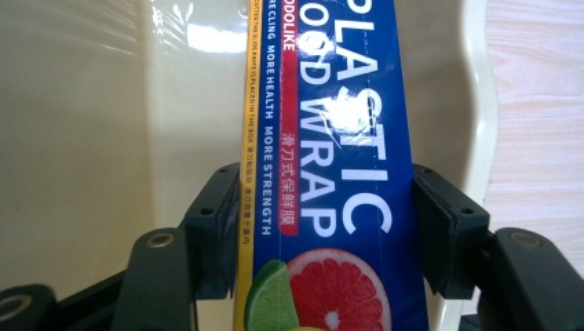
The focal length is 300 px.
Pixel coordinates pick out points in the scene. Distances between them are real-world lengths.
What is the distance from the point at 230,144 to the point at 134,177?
0.073 metres

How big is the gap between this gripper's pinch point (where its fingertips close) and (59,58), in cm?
11.8

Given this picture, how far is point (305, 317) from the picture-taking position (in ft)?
0.250

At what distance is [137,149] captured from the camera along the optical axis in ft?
0.662

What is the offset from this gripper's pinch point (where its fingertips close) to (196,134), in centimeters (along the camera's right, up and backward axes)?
(-8.3, 3.1, -11.5)

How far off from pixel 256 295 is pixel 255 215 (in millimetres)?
21

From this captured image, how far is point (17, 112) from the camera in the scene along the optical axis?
10.1cm

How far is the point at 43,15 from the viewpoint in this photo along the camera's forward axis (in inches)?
4.43

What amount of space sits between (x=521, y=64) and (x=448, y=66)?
0.216 m

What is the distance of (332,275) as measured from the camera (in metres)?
0.080

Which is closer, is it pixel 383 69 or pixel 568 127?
pixel 383 69

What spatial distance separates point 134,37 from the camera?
0.640 feet

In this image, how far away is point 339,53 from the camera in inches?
3.88

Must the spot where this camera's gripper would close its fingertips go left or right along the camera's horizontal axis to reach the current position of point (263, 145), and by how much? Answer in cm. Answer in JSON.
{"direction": "left", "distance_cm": 1.8}

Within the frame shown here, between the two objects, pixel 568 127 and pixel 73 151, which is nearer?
pixel 73 151

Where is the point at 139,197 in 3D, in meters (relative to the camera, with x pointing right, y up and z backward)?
(-0.105, -0.022, -0.206)

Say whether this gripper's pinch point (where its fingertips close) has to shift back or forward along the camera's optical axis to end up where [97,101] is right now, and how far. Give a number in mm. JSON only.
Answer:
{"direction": "forward", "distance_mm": 38}

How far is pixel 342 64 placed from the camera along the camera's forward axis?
97mm

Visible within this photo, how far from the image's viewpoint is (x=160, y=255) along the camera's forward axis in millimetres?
61

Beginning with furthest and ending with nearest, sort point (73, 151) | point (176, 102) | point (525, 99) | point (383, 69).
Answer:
point (525, 99)
point (176, 102)
point (73, 151)
point (383, 69)

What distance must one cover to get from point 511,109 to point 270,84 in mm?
269

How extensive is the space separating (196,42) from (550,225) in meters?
0.380

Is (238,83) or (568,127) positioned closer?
(238,83)

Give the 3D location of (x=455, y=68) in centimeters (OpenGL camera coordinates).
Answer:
(5.6, 3.3, -10.2)

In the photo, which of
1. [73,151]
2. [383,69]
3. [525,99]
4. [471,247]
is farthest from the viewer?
[525,99]

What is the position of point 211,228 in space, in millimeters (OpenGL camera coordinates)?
(-19, -15, -70)

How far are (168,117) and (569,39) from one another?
13.46 inches
